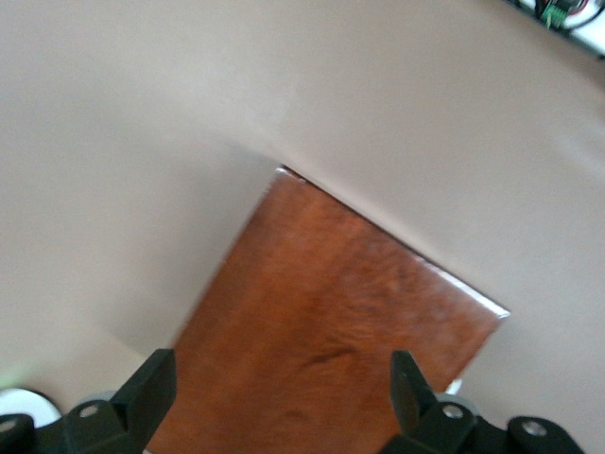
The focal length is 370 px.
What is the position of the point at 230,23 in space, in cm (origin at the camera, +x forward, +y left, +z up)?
(54.6, 11.3, 31.2)

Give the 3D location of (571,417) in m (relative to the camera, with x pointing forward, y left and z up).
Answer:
(0.558, -0.408, -0.286)

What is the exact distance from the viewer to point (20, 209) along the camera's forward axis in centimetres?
61.3

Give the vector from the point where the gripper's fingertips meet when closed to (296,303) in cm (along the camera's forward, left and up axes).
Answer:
(19.8, -0.1, -0.9)

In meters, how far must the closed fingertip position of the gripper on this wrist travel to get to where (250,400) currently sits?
0.247

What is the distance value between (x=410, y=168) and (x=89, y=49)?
0.534 m

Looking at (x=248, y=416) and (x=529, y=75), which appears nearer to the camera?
(x=248, y=416)

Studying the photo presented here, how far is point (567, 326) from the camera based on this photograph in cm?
54.4

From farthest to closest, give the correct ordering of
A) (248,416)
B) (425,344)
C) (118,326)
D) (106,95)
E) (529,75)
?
(118,326) > (106,95) > (529,75) > (248,416) > (425,344)

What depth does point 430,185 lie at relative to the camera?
1.777 feet

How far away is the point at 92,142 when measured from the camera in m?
0.588

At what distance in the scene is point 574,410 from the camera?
55.6cm

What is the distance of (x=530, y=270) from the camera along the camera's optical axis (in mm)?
540

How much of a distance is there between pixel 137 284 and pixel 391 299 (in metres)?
0.444

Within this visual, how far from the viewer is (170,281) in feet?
1.970

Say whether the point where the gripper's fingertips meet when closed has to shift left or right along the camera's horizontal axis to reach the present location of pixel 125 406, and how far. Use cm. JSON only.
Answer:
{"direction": "left", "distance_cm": 4.6}

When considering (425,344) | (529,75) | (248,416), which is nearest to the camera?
(425,344)

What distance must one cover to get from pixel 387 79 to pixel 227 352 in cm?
42.8

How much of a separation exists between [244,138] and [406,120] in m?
0.244

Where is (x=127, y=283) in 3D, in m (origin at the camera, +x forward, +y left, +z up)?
(0.609, 0.298, -0.087)

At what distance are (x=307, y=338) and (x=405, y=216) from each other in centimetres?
26.9

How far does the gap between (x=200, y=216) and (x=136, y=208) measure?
0.109 m

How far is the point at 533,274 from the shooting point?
0.540 m

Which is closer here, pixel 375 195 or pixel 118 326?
pixel 375 195

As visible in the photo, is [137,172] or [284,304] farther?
[137,172]

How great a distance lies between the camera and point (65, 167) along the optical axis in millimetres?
598

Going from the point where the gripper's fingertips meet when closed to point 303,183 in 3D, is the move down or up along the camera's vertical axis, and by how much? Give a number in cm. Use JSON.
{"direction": "up", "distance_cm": 10.7}
